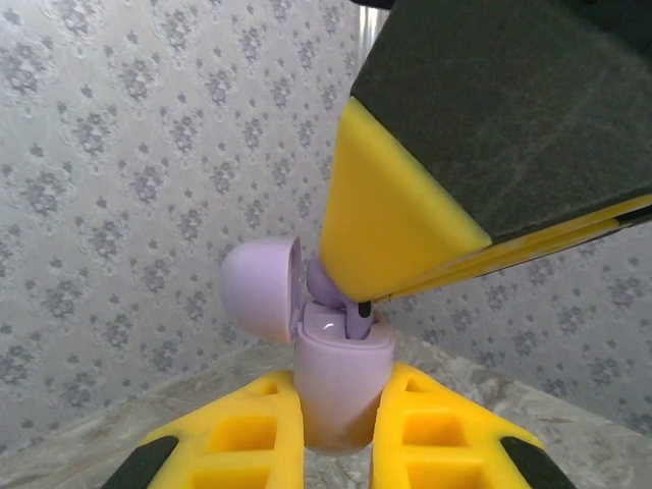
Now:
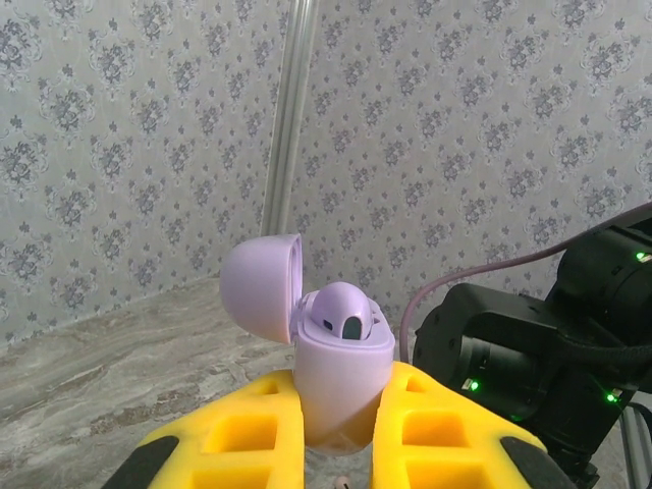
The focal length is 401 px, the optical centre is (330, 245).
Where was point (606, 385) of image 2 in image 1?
out of view
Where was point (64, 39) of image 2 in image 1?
[139, 120]
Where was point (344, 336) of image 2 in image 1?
moved
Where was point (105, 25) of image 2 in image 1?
[174, 100]
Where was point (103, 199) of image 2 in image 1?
[184, 263]
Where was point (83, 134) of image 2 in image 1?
[161, 205]
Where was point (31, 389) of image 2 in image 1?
[119, 463]
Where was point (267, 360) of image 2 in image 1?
hidden
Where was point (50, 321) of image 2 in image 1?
[142, 385]
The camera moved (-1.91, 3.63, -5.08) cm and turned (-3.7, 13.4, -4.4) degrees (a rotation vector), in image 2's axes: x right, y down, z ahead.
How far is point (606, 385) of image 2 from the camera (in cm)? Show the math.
Match in image 1: out of view, so can't triangulate
Depth by eye ≈ 22.5 cm
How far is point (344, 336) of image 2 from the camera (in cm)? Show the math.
Match in image 1: it moved, so can't triangulate
Depth by eye ≈ 7.8 cm
